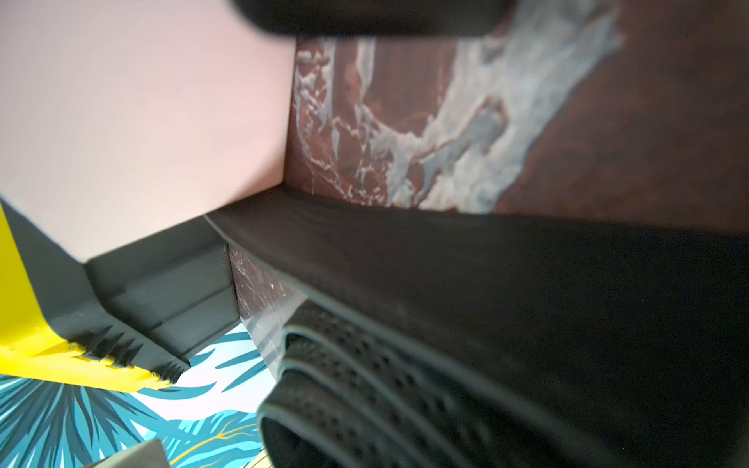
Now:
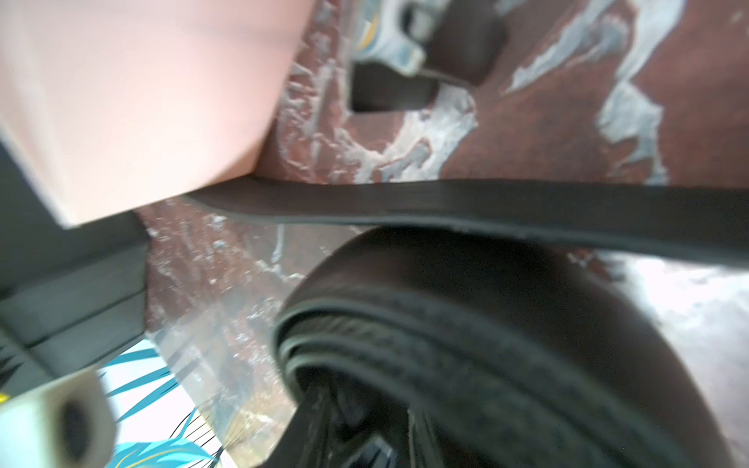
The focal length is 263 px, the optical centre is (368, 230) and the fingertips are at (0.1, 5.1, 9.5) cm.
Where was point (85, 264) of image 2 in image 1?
[173, 265]
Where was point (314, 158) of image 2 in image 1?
[335, 152]
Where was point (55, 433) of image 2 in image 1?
out of view
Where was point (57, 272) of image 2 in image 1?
[152, 272]
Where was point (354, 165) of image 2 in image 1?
[384, 158]
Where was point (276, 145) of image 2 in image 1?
[298, 140]
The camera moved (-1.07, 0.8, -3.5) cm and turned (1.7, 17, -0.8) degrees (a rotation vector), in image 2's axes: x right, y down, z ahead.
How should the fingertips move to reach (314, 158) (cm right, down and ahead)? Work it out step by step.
Same point in image 1: (335, 152)
Lens distortion: small
Corrected for the turn = (335, 152) rotated by (-1.7, -17, 0.8) degrees = (252, 153)
Disparity in x = 252 - 314 = -62 px
Pixels from centre = 252 - 368 = -116 px
Depth = (focal length · move right - pixels from centre · move ahead) / disparity = (263 · (-1.07) - (-116) · (-3.5)) / (-62) = (-281.41 - 406) / (-62) = -687.41 / (-62) = 11.1 cm
Right of the camera ≈ -2.3 cm
Down from the camera ≈ -2.8 cm
From the fingertips = (right, down, depth) - fingertips = (-2.3, -2.8, 11.1) - (0.1, 5.1, 9.5) = (-2.4, -7.9, 1.6) cm
Would closing now pinch that exact spot? no
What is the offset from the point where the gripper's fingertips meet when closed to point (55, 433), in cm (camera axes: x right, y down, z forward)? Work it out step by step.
Same point in image 1: out of view, so can't triangulate
Depth by eye ≈ 8.1 cm
Right of the camera ≈ -9.7 cm
Down from the camera ≈ 5.9 cm
From the fingertips = (right, down, depth) - fingertips = (-9.7, 5.9, 8.1) - (0.1, 5.1, 9.5) = (-9.8, 0.8, -1.4) cm
Would closing now pinch that exact spot? no
